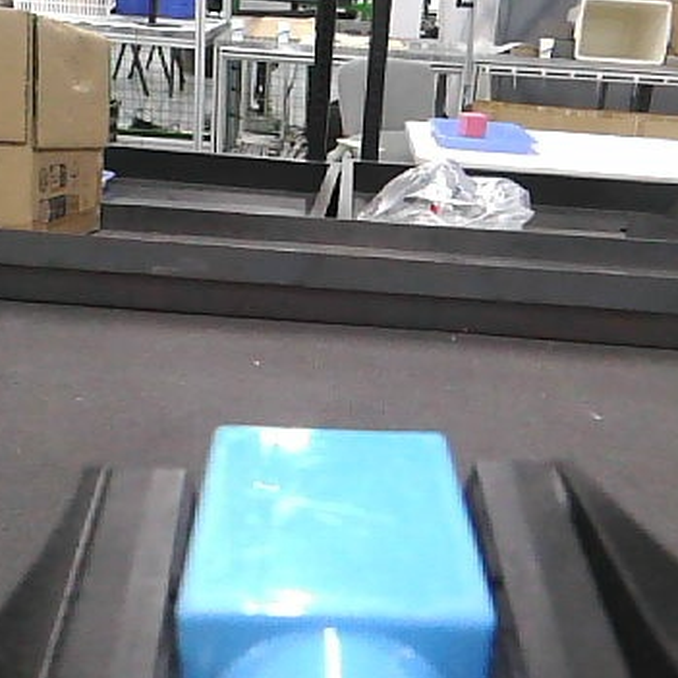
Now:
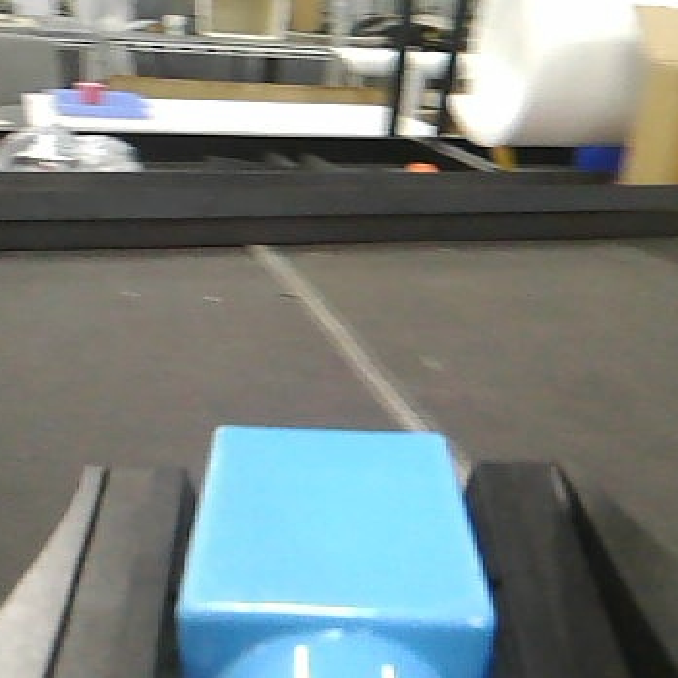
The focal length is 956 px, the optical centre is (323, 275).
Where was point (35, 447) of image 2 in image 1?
hidden
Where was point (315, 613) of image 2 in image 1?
moved
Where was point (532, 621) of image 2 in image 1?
on the gripper
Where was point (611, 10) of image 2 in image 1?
out of view
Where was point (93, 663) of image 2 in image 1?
on the gripper
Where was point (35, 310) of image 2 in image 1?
[467, 411]
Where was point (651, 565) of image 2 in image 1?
on the gripper
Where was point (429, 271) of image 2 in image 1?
out of view
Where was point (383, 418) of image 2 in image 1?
out of view
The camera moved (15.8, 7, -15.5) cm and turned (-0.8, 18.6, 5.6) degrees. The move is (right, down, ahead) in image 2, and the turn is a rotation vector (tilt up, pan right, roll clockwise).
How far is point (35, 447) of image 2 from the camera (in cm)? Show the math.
Match in image 1: hidden, so can't triangulate
Depth ~ 71.2 cm
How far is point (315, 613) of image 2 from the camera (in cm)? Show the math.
Match in image 1: it moved, so can't triangulate
Depth ~ 8.8 cm
